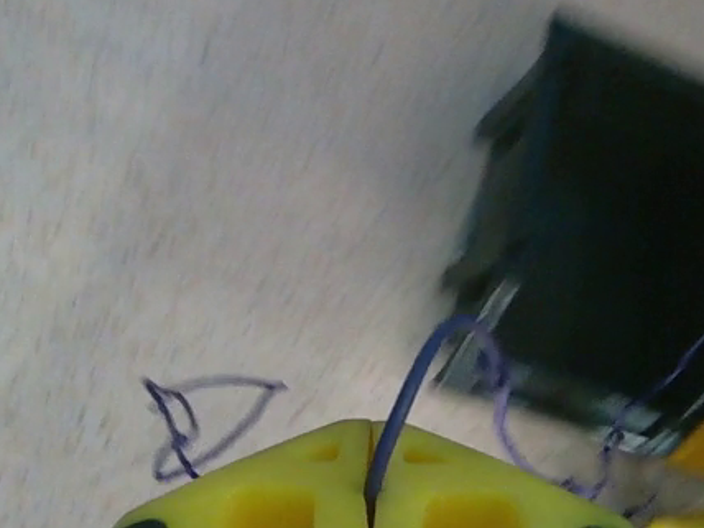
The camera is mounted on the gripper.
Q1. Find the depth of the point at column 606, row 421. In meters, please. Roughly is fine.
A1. Around 0.30 m.

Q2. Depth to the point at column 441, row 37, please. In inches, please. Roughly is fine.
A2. Around 15 in.

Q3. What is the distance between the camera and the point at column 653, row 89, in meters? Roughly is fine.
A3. Around 0.31 m.

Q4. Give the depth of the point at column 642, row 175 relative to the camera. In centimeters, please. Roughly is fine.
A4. Around 37 cm.

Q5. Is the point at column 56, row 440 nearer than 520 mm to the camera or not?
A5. Yes.

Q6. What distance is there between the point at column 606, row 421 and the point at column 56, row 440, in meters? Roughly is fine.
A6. Around 0.24 m.

